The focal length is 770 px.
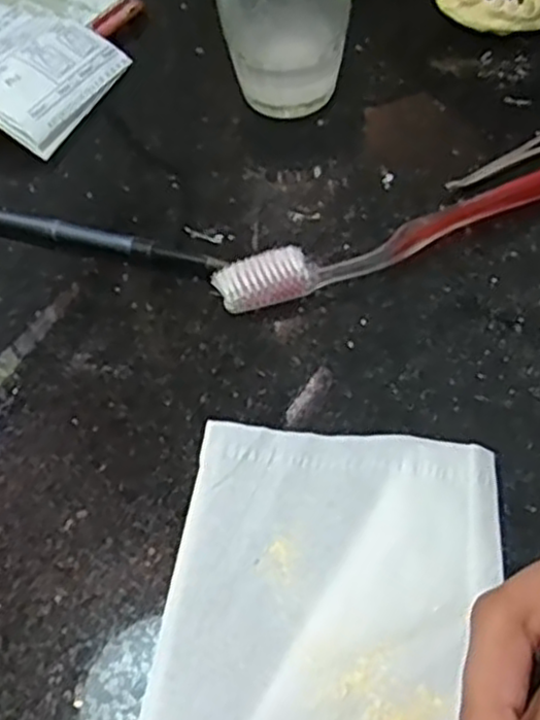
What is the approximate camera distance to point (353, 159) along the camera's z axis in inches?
13.74

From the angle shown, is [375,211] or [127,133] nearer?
[375,211]

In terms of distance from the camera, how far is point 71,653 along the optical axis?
0.788 ft

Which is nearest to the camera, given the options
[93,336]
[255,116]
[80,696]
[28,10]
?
[80,696]

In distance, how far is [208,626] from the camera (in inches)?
9.41

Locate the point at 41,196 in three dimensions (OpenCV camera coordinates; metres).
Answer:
(-0.105, -0.075, 0.351)

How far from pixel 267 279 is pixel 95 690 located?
0.154m

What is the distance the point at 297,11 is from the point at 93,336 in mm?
163

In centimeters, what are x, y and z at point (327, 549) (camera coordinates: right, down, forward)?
(1.8, 6.0, 24.9)

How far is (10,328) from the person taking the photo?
31.0 cm

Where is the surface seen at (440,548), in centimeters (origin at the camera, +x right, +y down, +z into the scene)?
(5.4, 5.9, 24.5)

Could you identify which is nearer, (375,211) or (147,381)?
(147,381)

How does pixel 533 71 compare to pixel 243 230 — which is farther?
pixel 533 71

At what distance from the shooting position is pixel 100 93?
38.3 cm

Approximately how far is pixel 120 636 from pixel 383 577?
8.3cm

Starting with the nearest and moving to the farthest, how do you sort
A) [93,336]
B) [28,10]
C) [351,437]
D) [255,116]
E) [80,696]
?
[80,696], [351,437], [93,336], [255,116], [28,10]

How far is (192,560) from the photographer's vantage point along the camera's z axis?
9.87 inches

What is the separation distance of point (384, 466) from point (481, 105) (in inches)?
7.82

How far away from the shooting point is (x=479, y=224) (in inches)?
12.61

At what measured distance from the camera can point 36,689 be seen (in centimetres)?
23.5

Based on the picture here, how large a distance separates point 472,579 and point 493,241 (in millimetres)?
144

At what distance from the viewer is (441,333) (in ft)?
0.963

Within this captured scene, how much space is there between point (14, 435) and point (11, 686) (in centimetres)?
8.6
